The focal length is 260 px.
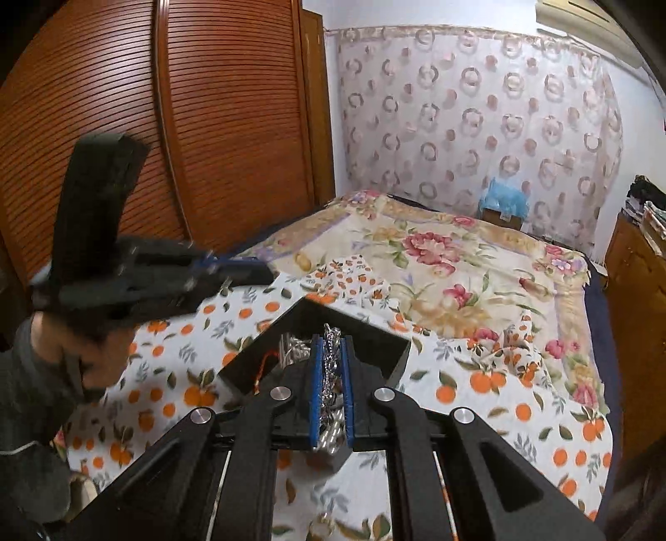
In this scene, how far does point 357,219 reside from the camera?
121.8 centimetres

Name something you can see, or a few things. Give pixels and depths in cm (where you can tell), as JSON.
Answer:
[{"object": "slatted wooden wardrobe", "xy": [208, 125], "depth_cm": 74.9}, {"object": "silver chain", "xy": [331, 387]}, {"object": "box", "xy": [354, 322], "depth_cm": 24.9}, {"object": "orange-print sheet", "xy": [500, 395], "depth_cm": 20.8}, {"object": "red cord", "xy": [260, 370]}]

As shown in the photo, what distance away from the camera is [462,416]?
0.065 m

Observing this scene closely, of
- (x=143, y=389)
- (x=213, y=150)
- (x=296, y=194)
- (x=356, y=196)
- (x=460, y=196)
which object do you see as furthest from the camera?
(x=460, y=196)

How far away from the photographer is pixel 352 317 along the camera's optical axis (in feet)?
0.820

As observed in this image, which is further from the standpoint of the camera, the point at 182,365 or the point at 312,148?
the point at 312,148

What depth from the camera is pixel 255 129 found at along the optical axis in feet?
3.038

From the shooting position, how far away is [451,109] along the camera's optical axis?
140.3 cm

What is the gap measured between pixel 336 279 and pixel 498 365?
20.79 inches

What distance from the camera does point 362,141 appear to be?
195.4cm

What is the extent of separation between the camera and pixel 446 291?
0.767m

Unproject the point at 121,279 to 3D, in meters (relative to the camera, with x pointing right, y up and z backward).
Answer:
(-0.109, 0.001, -0.100)

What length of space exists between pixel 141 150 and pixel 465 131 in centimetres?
198.3

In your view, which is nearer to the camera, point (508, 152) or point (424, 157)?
point (508, 152)

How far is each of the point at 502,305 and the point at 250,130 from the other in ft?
3.805

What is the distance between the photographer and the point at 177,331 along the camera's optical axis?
33.3 cm

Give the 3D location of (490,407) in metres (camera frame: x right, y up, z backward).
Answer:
(0.162, -0.129, -0.201)

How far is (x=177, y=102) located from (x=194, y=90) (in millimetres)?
82
